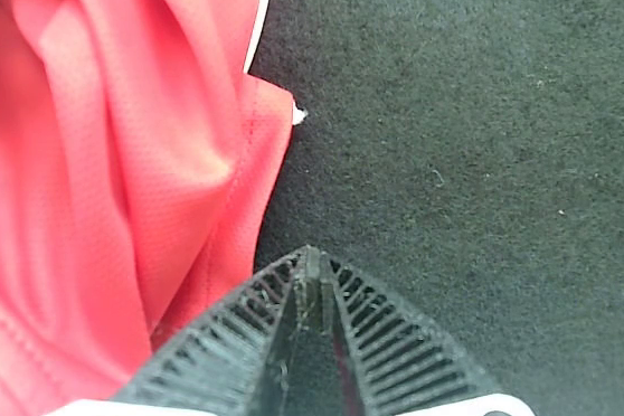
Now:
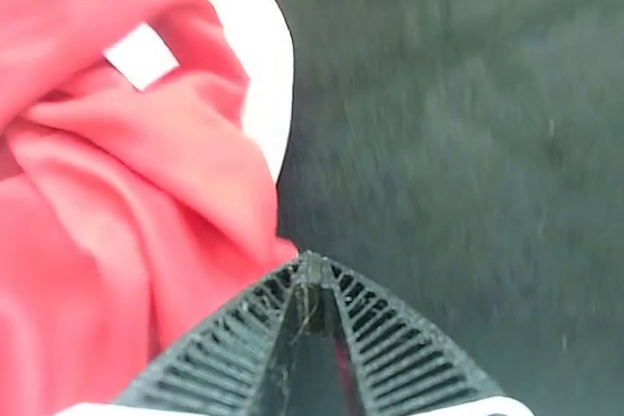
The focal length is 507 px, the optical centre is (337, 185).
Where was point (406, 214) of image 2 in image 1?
[386, 69]
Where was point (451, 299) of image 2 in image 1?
[437, 162]
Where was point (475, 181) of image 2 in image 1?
[467, 26]
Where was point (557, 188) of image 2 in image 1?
[562, 29]
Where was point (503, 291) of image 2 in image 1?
[495, 151]
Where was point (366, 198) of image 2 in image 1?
[339, 53]
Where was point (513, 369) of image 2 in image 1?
[504, 233]
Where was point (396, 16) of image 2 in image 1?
out of view
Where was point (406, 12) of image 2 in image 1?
out of view
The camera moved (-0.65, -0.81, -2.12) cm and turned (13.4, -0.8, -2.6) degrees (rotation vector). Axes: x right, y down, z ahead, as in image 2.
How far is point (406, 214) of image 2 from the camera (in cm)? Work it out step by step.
Match in image 1: (386, 69)
Lens distortion: small
With the camera's turn undone = (386, 69) rotated by (-13.4, 0.8, 2.6) degrees = (394, 192)
Shift in y = 192 − 214 = -22 px
Pixels from centre = 192 − 185 = 7 px
Depth = (focal length × move down − pixels from centre × move ahead) / shift = (507 × (-0.81) − 7 × (-2.12)) / (-22) = (-410.67 − (-14.84)) / (-22) = -395.83 / (-22) = 18.0 cm
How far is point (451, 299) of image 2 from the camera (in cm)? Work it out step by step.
Match in image 1: (437, 162)
Lens distortion: small
With the camera's turn undone = (437, 162) rotated by (-13.4, 0.8, 2.6) degrees = (445, 287)
Shift in y = 287 − 299 = -12 px
Pixels from centre = 287 − 185 = 102 px
Depth = (focal length × move down − pixels from centre × move ahead) / shift = (507 × (-0.81) − 102 × (-2.12)) / (-12) = (-410.67 − (-216.24)) / (-12) = -194.43 / (-12) = 16.2 cm
